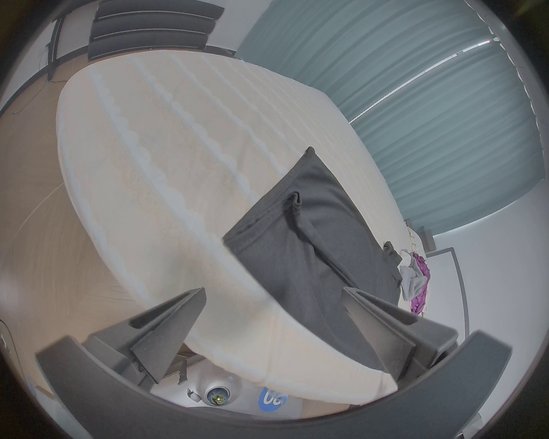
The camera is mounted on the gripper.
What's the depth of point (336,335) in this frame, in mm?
168 mm

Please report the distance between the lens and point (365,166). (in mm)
680 mm

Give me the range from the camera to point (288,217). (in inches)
7.4 in

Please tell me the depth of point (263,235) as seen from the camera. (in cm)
16.0 cm

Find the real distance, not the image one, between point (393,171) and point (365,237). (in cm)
150.4 cm

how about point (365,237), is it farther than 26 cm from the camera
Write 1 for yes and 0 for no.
1

